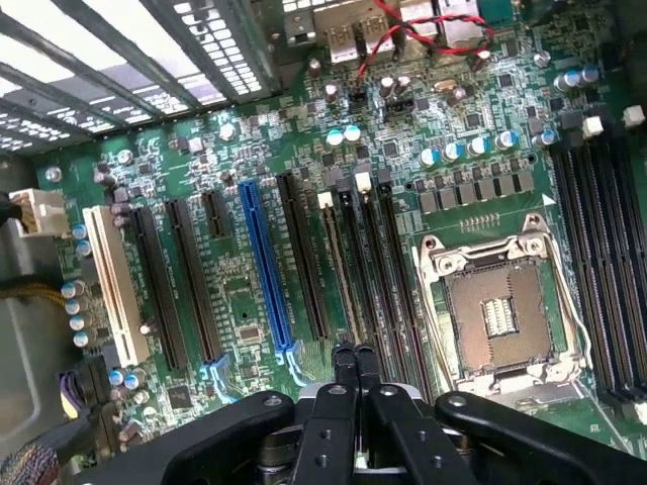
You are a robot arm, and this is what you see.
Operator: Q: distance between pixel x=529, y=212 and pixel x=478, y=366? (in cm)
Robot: Around 8.7 centimetres
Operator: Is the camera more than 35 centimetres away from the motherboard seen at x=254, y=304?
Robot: No
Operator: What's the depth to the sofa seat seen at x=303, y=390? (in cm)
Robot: No sofa seat visible
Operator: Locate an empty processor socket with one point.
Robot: x=500, y=314
